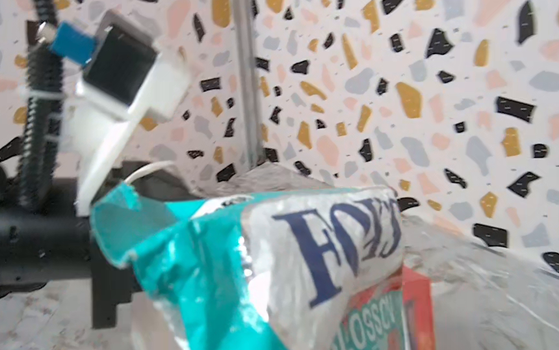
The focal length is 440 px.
Point (x=278, y=60) is at a depth of 90.5 centimetres.
In the depth comparison of point (x=511, y=249) and point (x=298, y=19), the closer one is point (x=511, y=249).
Point (x=554, y=306) appears at a camera distance of 57.4 centimetres.
Judging by eye, point (x=526, y=121) is 62.4 centimetres from the camera.
Point (x=19, y=213) lies at a distance from point (x=298, y=19) of about 69.9 centimetres.
The distance between the lens and point (x=424, y=25) is 68.2 centimetres.
